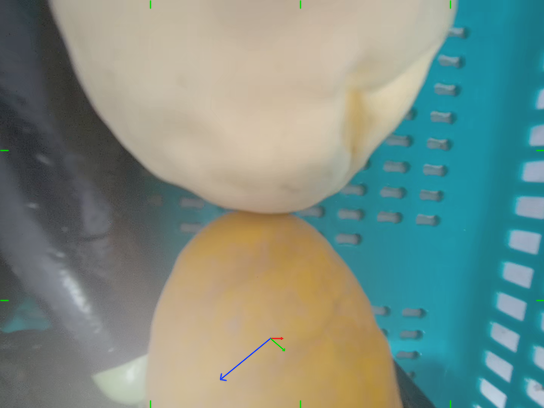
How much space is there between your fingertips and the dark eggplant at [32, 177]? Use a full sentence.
The separation between the fingertips and the dark eggplant at [32, 177] measures 3.7 inches.
